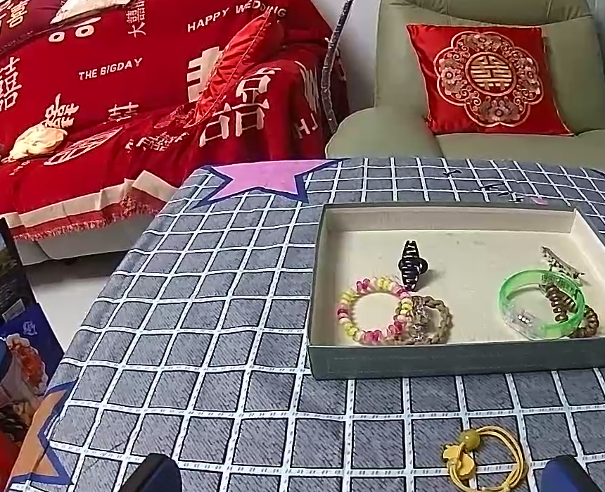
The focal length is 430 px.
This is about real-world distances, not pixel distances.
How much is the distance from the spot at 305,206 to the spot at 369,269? Somewhere around 15.8 cm.
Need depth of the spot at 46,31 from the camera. Looks like 154.8 cm.
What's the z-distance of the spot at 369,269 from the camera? Roughly 41.0 cm from the viewpoint.
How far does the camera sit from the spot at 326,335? I'd say 33.7 cm.
